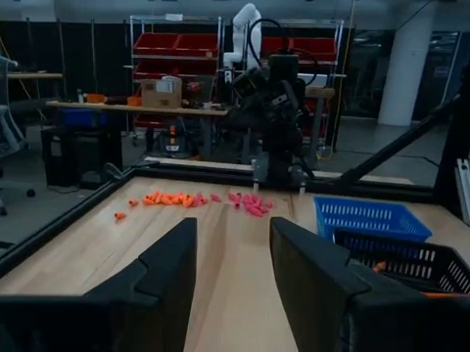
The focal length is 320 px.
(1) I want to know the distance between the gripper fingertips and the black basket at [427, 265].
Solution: The distance separating the black basket at [427, 265] from the fingertips is 44.2 centimetres.
